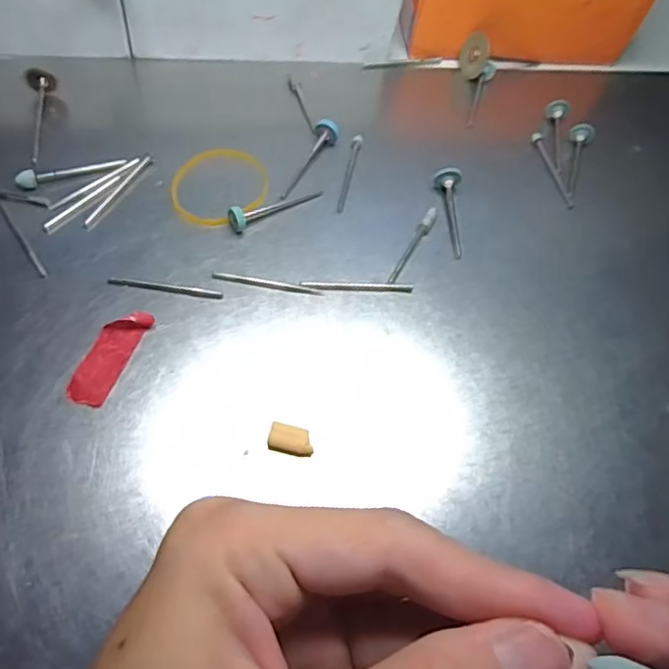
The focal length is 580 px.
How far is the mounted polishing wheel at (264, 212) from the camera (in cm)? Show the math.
Edge pixels: (234, 234), (320, 192)
Physical span ≈ 4.0 cm
Apparent span = √((320 - 234)² + (234 - 192)²) = 96 px
Distance from the camera = focal length × physical span / apparent span = 580 × 4.0 / 96 = 24.2 cm
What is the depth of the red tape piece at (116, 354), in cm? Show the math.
Edge pixels: (138, 311), (78, 405)
Physical span ≈ 3.9 cm
Apparent span = √((138 - 78)² + (405 - 311)²) = 112 px
Distance from the camera = focal length × physical span / apparent span = 580 × 3.9 / 112 = 20.2 cm
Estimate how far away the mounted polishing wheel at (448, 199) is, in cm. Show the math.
Edge pixels: (454, 168), (455, 259)
Physical span ≈ 3.8 cm
Apparent span = √((455 - 454)² + (259 - 168)²) = 91 px
Distance from the camera = focal length × physical span / apparent span = 580 × 3.8 / 91 = 24.2 cm
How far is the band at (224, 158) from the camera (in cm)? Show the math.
Edge pixels: (169, 187), (268, 187)
Physical span ≈ 4.2 cm
Apparent span = 268 - 169 = 99 px
Distance from the camera = focal length × physical span / apparent span = 580 × 4.2 / 99 = 24.6 cm
